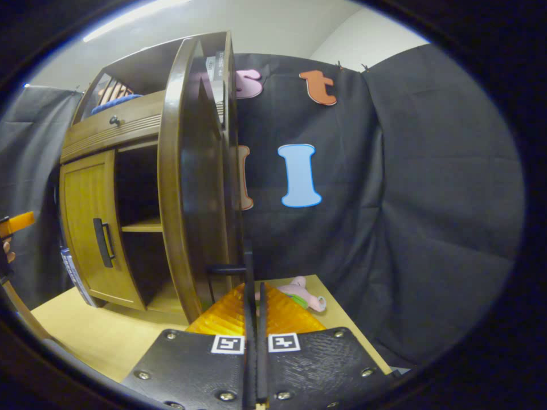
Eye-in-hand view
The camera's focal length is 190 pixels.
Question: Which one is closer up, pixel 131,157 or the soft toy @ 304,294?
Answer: pixel 131,157

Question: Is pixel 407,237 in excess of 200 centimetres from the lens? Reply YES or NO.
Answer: NO.

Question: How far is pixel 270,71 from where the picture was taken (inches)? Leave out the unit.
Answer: 28.2

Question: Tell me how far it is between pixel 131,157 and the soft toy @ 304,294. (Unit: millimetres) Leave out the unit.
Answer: 650

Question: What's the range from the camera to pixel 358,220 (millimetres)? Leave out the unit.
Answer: 818

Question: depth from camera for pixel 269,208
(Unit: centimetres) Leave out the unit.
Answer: 75.2

